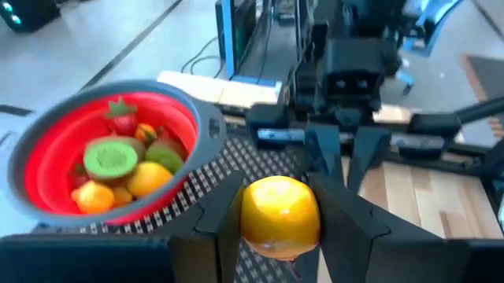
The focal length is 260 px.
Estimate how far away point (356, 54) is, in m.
0.201
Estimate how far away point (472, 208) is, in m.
0.453
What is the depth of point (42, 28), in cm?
263.0
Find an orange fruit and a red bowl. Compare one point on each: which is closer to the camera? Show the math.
Orange fruit: pixel (279, 214), depth ≈ 8.4 cm
Red bowl: pixel (47, 196), depth ≈ 25.3 cm
Compare the depths: 8.4 < 25.3
Closer to the camera: orange fruit
